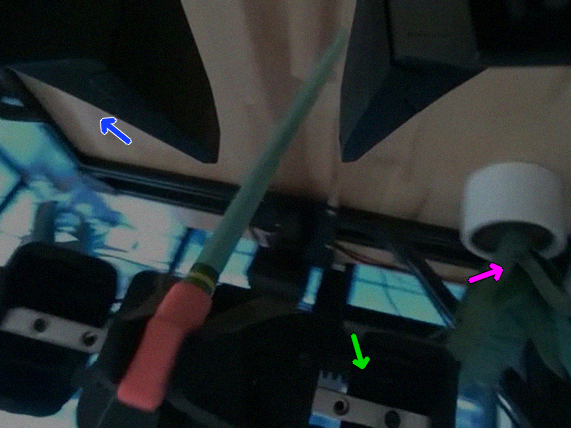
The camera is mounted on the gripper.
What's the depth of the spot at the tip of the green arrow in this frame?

6.2 inches.

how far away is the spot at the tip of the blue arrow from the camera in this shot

21.6 inches.

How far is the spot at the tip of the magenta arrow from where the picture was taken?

14.1 inches.

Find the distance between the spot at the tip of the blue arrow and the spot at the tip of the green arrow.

20.5 inches.

